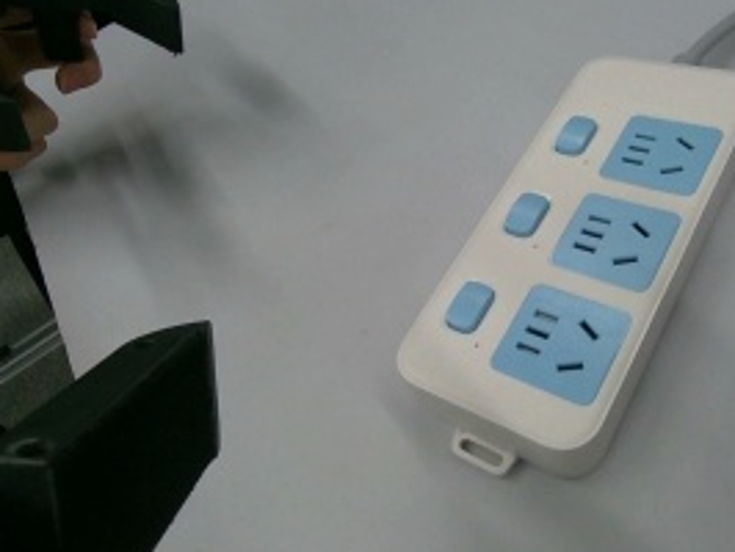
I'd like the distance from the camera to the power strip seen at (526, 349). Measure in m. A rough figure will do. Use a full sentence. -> The range from the camera to the power strip seen at (526, 349) is 0.19m.
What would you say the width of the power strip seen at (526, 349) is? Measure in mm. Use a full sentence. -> The power strip seen at (526, 349) is roughly 71mm across.
